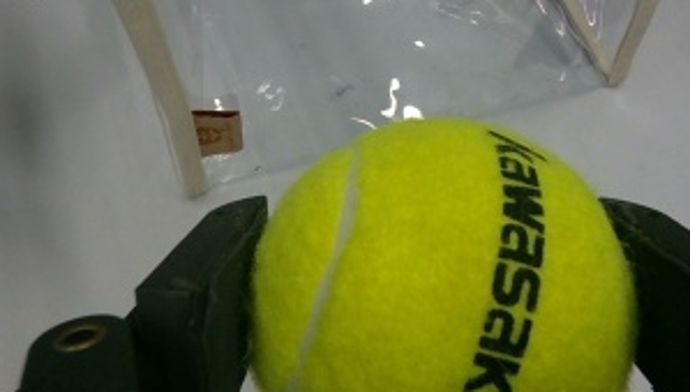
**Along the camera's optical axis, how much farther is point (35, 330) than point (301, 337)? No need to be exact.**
14 cm

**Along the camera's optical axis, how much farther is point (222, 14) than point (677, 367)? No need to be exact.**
22 cm

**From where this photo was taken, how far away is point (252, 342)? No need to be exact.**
8 cm

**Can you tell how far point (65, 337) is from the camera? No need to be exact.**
7 cm

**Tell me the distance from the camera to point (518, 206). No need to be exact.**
7 cm

